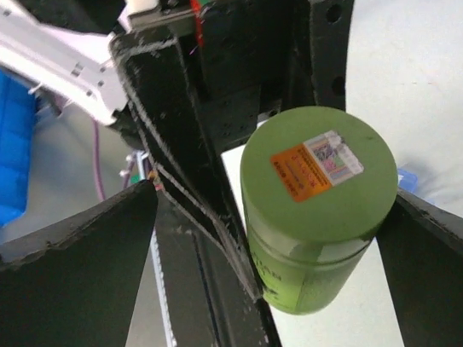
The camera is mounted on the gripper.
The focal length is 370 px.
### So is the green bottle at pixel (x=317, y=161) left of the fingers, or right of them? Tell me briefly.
To reach the green bottle at pixel (x=317, y=161), the hand has to go right.

